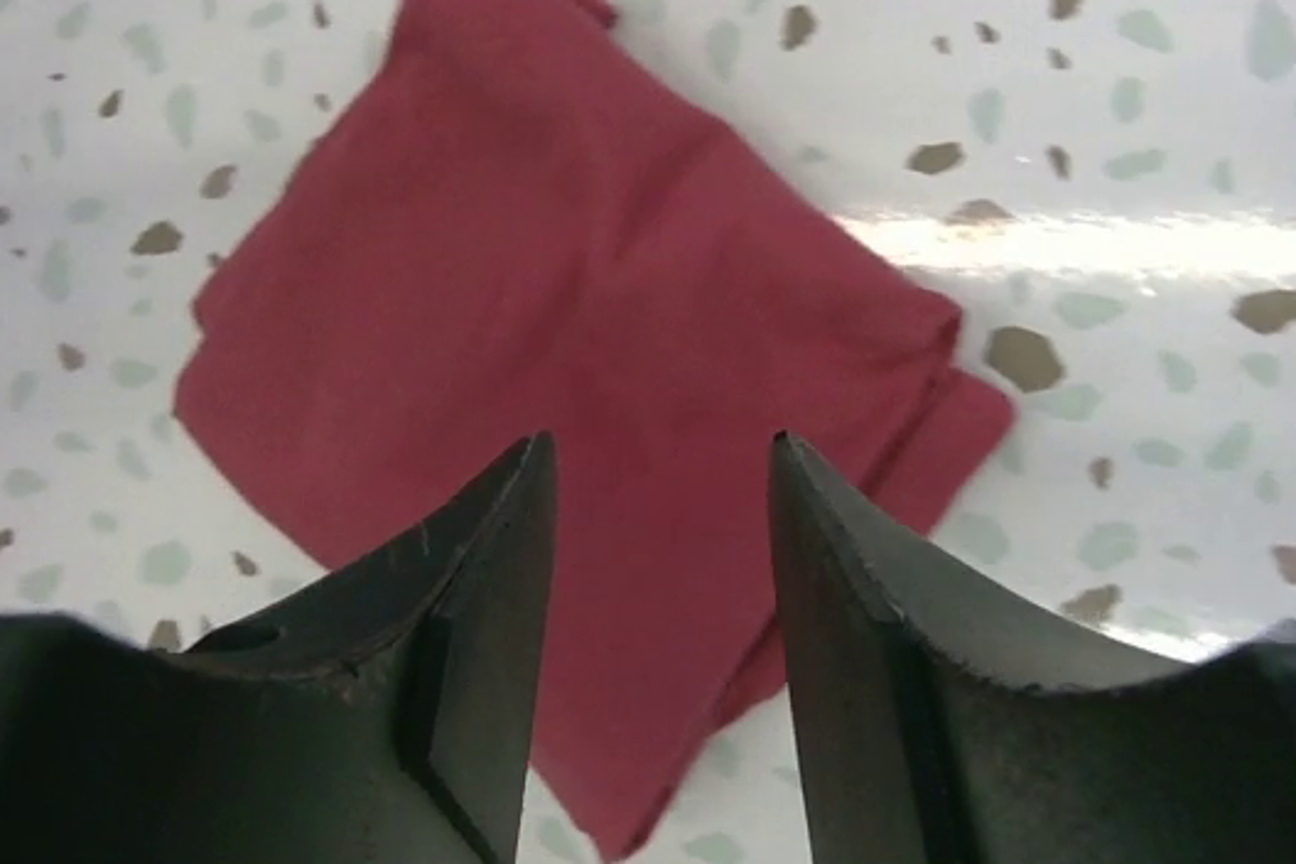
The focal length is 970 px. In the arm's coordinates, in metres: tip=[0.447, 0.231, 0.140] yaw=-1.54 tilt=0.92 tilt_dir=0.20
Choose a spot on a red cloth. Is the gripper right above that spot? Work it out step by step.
Red cloth: pixel (526, 241)
Where the gripper would land: (751, 423)
Gap right in the image ≈ -0.058 m
Gap up in the image ≈ 0.048 m
Image right, in the arm's axes = (cos(yaw), sin(yaw)) = (cos(-1.54), sin(-1.54)) = (0.031, -1.000)
Image up, in the arm's axes = (-sin(yaw), cos(yaw)) = (1.000, 0.031)
Move = gap right · image right + gap up · image up = -0.058 · (0.031, -1.000) + 0.048 · (1.000, 0.031) = (0.046, 0.059) m
Goal = tip + move = (0.447, 0.231) + (0.046, 0.059) = (0.493, 0.290) m
Distance to move = √(0.046² + 0.059²) = 0.075 m
Lined up (within 0.02 m)? 0.075 ≥ 0.02, so no
